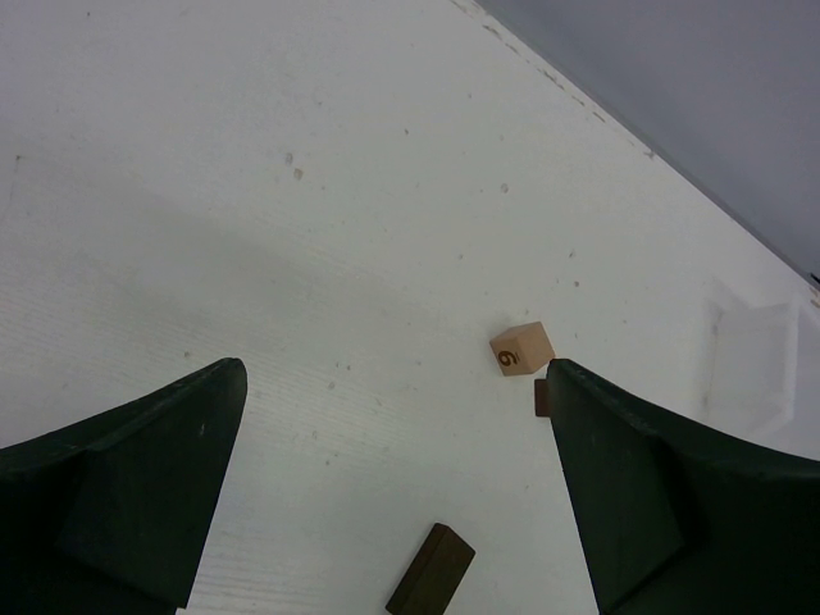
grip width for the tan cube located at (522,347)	4.0 centimetres
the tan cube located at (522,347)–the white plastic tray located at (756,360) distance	31.1 centimetres
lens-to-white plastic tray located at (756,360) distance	50.7 centimetres
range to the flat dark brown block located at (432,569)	30.6 centimetres
